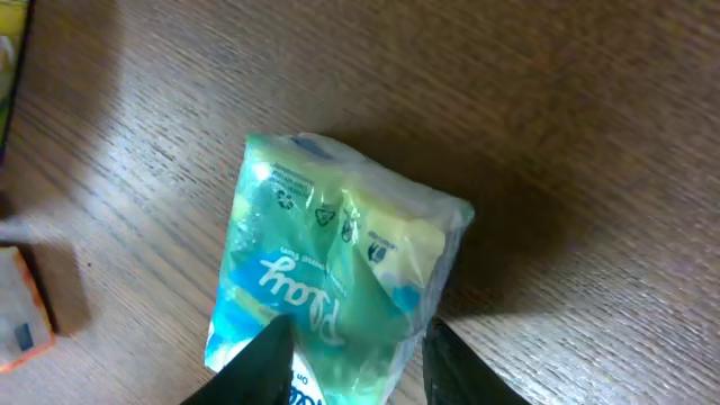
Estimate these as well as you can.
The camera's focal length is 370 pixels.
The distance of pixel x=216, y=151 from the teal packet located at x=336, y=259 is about 6.6 cm.
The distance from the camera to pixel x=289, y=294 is 8.4 cm.
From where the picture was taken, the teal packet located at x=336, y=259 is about 7.9 cm away.
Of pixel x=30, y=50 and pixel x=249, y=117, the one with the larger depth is pixel x=30, y=50.
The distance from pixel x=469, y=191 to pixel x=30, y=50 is 17.2 cm.
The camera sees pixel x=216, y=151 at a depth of 12.1 cm.
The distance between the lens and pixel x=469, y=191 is 9.5 cm.
